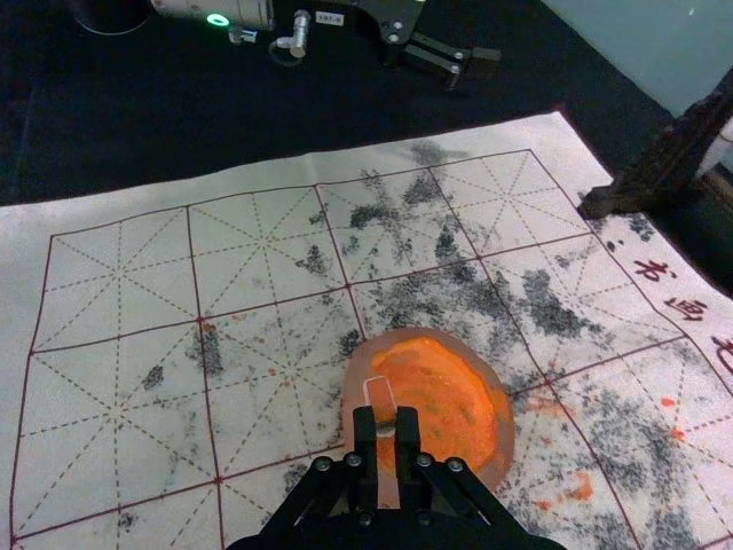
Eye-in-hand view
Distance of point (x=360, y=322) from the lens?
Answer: Around 292 millimeters.
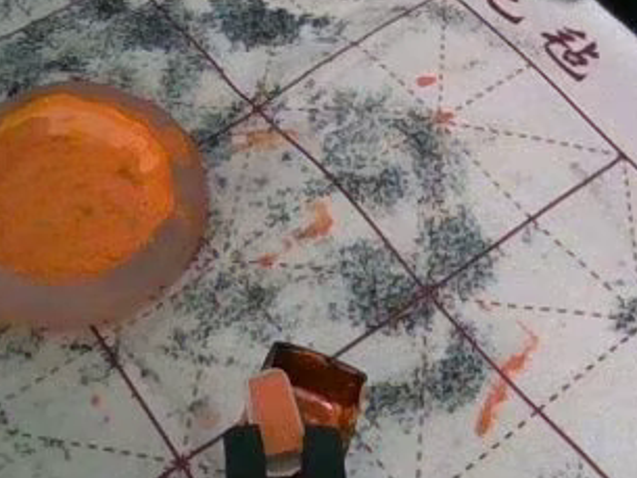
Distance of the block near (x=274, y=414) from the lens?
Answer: Around 166 millimeters.
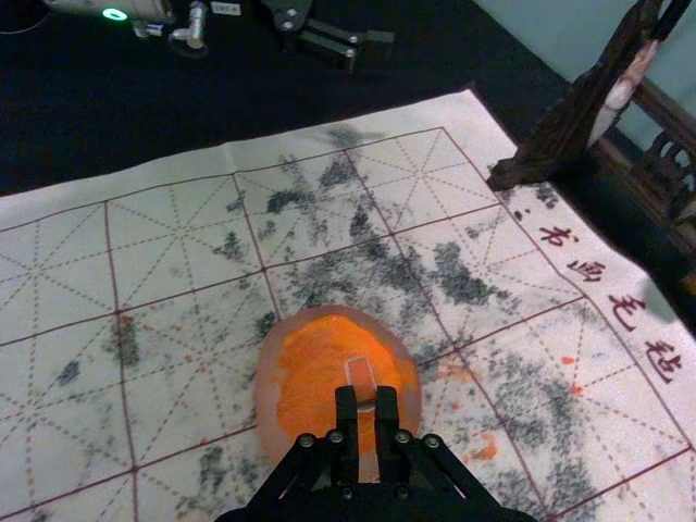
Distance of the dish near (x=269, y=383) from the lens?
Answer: Around 240 millimeters.
